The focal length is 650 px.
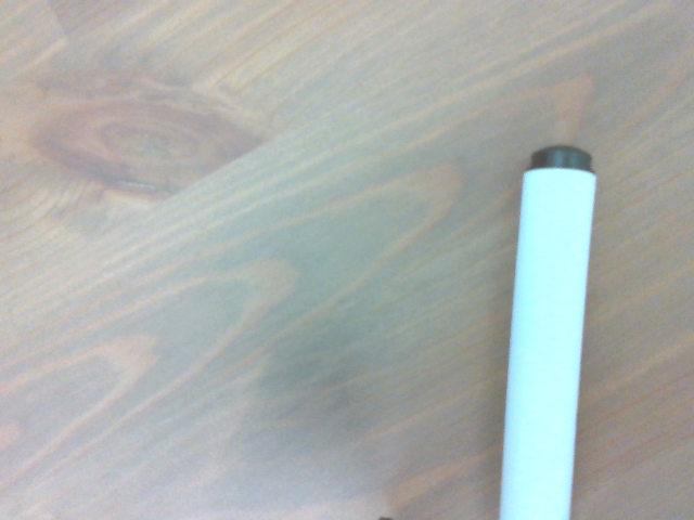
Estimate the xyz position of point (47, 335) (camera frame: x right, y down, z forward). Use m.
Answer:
(-0.072, 0.018, 0.160)

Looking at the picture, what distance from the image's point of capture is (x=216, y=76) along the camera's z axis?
160mm

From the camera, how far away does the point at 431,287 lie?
15.5 cm

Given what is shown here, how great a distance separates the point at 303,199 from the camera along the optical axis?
0.517ft

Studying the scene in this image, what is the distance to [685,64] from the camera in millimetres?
154

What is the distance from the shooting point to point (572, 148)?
145 mm

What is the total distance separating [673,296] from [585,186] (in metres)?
0.04

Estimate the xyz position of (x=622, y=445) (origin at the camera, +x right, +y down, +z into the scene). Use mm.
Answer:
(63, 42, 151)

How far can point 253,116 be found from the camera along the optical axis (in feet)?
0.52

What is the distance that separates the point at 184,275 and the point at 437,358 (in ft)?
0.21

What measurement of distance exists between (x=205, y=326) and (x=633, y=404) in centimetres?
10.1

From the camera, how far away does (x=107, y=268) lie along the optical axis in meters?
0.16

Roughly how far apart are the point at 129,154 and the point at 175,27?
0.03 m

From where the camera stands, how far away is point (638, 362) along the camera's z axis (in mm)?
152

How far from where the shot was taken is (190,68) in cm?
16.0

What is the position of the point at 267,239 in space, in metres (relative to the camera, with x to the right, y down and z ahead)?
(-0.019, -0.005, 0.158)

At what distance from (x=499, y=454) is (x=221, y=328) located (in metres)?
0.07

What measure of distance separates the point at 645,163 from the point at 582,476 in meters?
0.07
